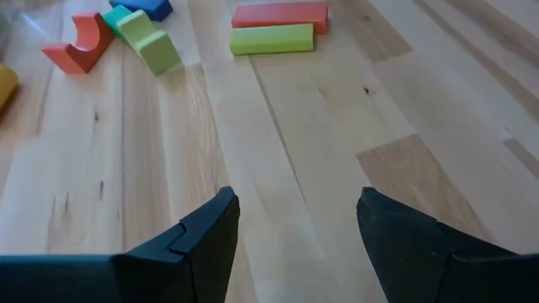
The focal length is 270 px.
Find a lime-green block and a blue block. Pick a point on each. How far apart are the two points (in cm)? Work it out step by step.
Lime-green block: at (283, 38), depth ≈ 24.0 cm
Blue block: at (156, 13), depth ≈ 29.6 cm
Gap in the image plane ≈ 14.6 cm
Depth gap = 29.6 - 24.0 = 5.6 cm
Straight-line distance = √(gap in the image plane² + depth gap²) = √(14.6² + 5.6²) = 15.6 cm
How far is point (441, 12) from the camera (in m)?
0.246
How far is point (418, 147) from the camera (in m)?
0.181
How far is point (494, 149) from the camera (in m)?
0.172
